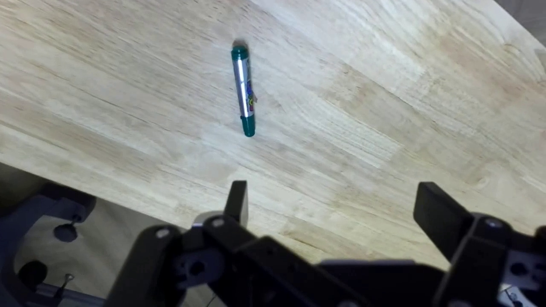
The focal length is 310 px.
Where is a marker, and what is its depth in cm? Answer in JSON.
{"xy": [239, 51], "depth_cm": 35.2}
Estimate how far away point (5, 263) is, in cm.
124.6
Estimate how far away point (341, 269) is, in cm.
9.4
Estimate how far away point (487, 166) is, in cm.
47.9
